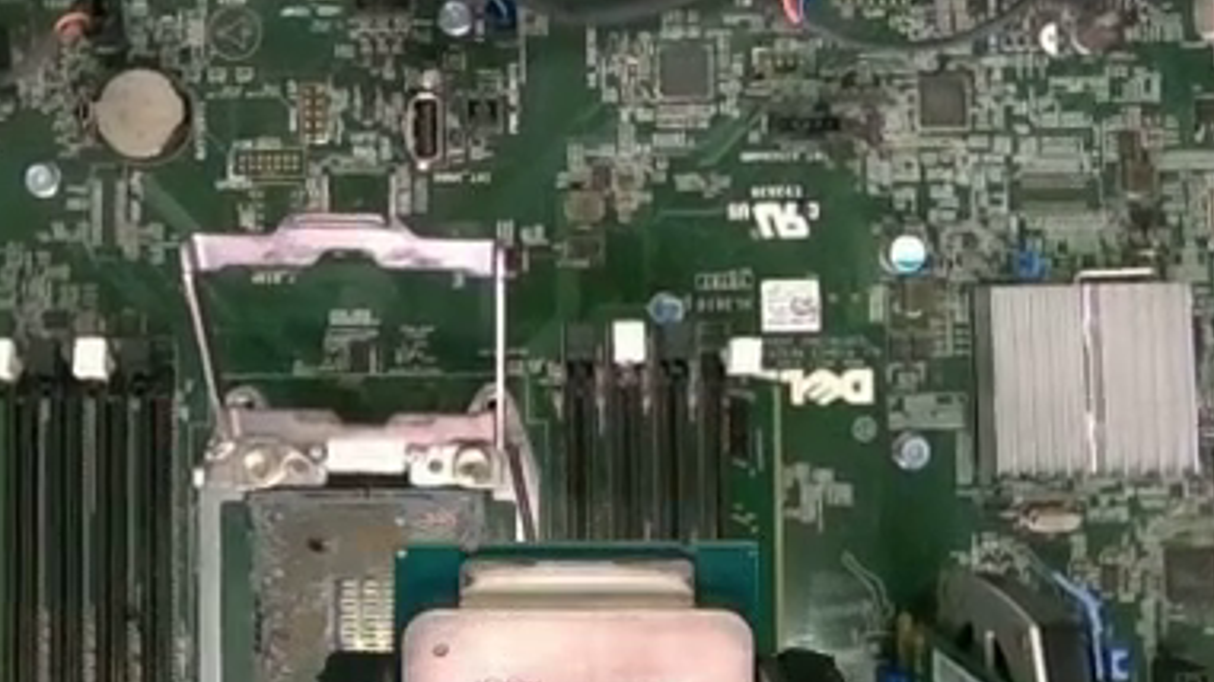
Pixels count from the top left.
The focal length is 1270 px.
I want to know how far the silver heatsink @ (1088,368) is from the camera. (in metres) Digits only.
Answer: 0.272
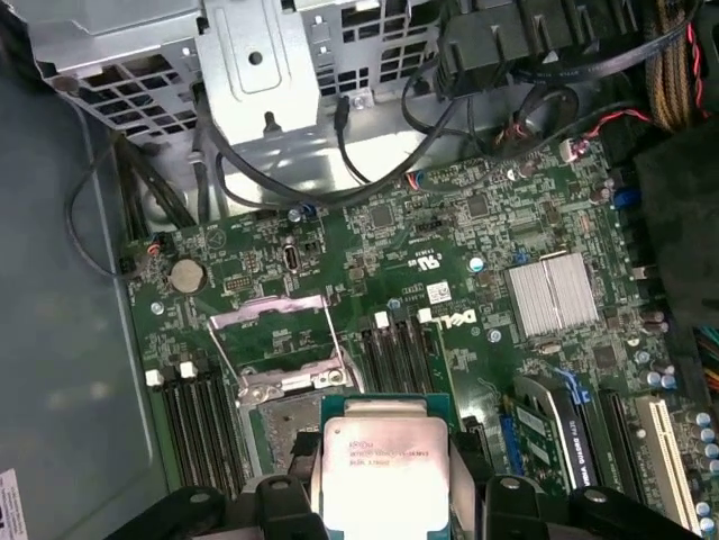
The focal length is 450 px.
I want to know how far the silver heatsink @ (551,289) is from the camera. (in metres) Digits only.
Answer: 0.259
